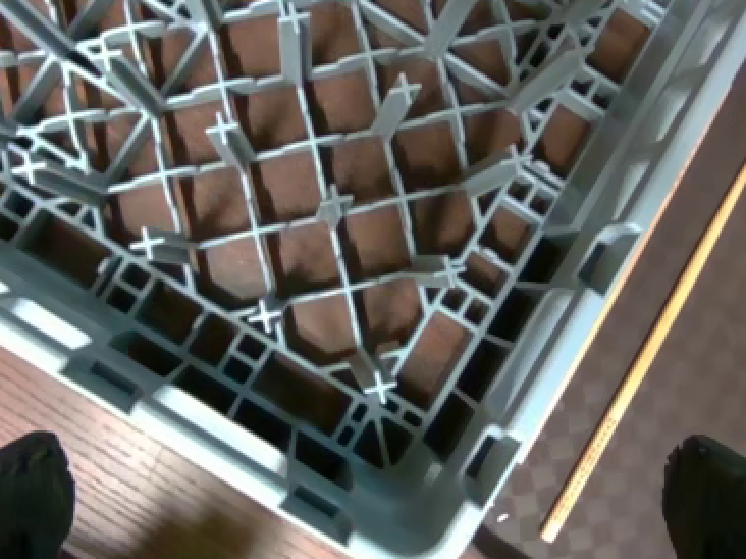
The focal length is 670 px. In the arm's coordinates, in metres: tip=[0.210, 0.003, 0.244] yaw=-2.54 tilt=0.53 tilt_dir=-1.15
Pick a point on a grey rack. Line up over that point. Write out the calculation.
Grey rack: at (164, 207)
Where the gripper would land: (309, 337)
Offset right in the picture ≈ -0.076 m
Offset up in the picture ≈ 0.066 m
Picture right, in the arm's axes = (cos(yaw), sin(yaw)) = (cos(-2.54), sin(-2.54)) = (-0.824, -0.566)
Picture up, in the arm's axes = (-sin(yaw), cos(yaw)) = (0.566, -0.824)
Move = offset right × picture right + offset up × picture up = -0.076 × (-0.824, -0.566) + 0.066 × (0.566, -0.824) = (0.100, -0.011) m
Target = tip + move = (0.210, 0.003) + (0.100, -0.011) = (0.310, -0.008) m
Distance to move = √(0.100² + (-0.011)²) = 0.101 m
Lined up before moving (within 0.02 m)? 0.101 ≥ 0.02, so no
